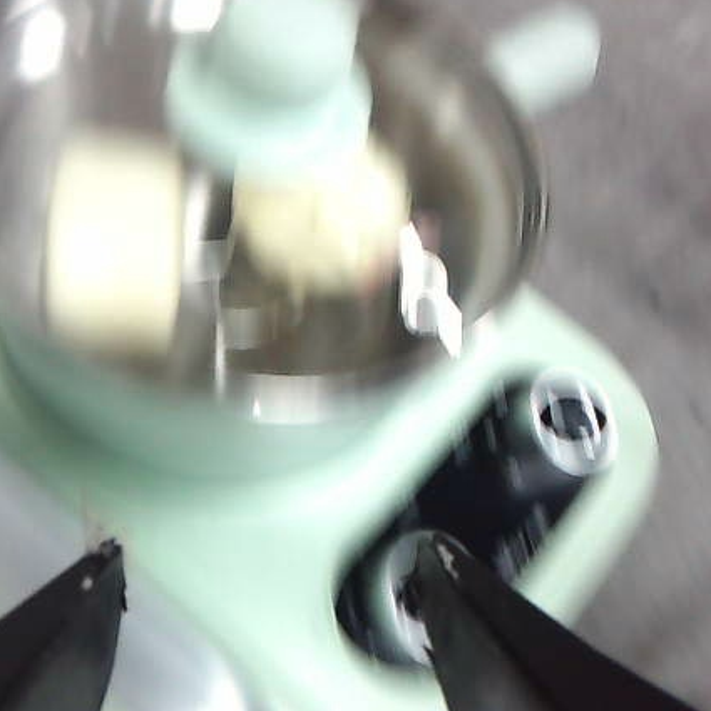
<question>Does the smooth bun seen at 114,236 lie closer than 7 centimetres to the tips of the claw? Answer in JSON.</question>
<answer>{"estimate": false}</answer>
